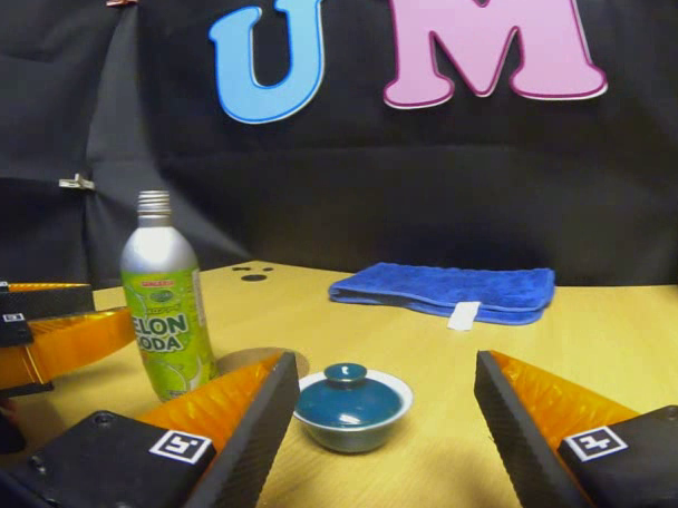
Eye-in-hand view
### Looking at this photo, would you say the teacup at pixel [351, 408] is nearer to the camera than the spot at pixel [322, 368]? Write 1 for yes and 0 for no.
1

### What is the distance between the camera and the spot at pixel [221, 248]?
97.7cm, roughly.

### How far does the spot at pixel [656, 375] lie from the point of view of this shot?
It's 21.1cm away.

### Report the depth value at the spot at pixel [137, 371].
Roughly 32.3cm.

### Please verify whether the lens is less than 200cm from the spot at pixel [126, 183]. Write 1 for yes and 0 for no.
1

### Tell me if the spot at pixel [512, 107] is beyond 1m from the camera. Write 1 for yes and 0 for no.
0

